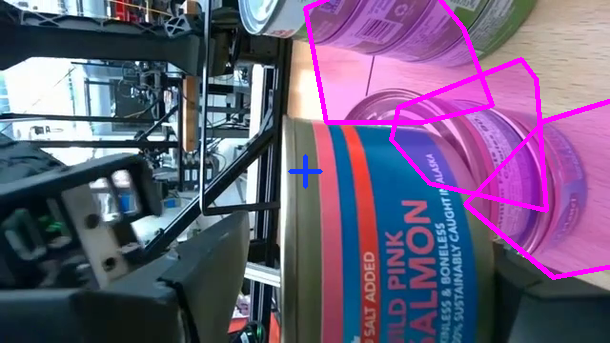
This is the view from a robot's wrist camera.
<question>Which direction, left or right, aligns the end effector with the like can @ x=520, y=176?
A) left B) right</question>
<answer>B</answer>
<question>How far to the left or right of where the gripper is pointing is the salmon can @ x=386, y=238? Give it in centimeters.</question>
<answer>Right: 0.7 cm.</answer>
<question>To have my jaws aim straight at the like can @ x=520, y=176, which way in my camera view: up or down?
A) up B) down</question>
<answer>A</answer>
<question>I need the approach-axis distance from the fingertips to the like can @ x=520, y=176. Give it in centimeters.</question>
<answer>1.1 cm.</answer>
